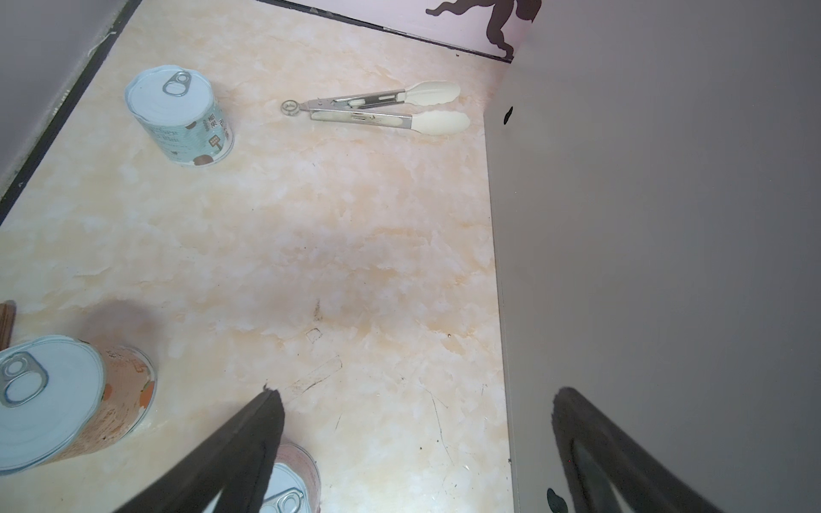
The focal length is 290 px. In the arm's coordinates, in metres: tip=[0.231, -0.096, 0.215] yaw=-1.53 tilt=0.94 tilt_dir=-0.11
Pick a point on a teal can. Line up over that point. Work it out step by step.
Teal can: pixel (169, 95)
Where the gripper would land: (368, 400)
Error right in the image ~ -0.217 m
Error up in the image ~ 0.256 m
Image right, in the arm's axes = (cos(yaw), sin(yaw)) = (cos(-1.53), sin(-1.53)) = (0.041, -0.999)
Image up, in the arm's axes = (-sin(yaw), cos(yaw)) = (0.999, 0.041)
Move = error right * image right + error up * image up = -0.217 * (0.041, -0.999) + 0.256 * (0.999, 0.041) = (0.247, 0.227) m
New position = tip + move = (0.231, -0.096) + (0.247, 0.227) = (0.478, 0.131) m
Distance to move = sqrt(0.247**2 + 0.227**2) = 0.335 m
Lined up already (within 0.02 m)? 0.335 >= 0.02, so no
